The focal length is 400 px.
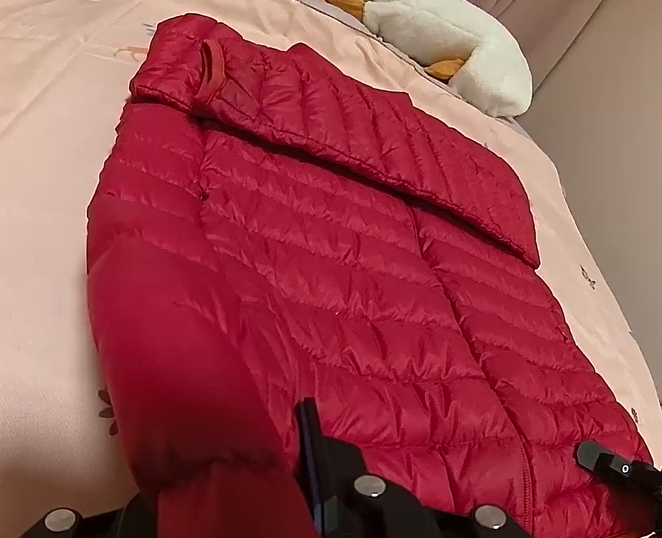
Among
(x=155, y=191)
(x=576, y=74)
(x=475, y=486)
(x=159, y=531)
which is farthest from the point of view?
(x=576, y=74)

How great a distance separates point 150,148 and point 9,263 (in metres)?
0.103

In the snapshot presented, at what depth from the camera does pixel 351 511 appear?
0.073 meters

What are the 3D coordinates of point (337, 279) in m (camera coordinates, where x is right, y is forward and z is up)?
(0.004, 0.213, -0.005)

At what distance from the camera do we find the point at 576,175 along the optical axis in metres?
1.231

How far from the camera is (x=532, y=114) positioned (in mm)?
1445

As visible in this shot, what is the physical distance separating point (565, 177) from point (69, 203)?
153.7 cm

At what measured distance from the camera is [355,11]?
0.735 metres

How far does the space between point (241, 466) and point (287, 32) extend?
681 millimetres

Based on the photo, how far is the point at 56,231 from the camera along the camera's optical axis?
157 millimetres

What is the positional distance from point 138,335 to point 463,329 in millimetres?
198

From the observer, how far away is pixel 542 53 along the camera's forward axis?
4.200 ft

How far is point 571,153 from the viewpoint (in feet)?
4.139

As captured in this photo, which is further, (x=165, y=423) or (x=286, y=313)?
(x=286, y=313)

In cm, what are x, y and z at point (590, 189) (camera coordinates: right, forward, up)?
(93.2, 117.4, 30.5)

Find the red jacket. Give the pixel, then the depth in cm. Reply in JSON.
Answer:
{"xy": [343, 292], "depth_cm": 20.8}

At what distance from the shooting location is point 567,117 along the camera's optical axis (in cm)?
128.4

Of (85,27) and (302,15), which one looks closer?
(85,27)
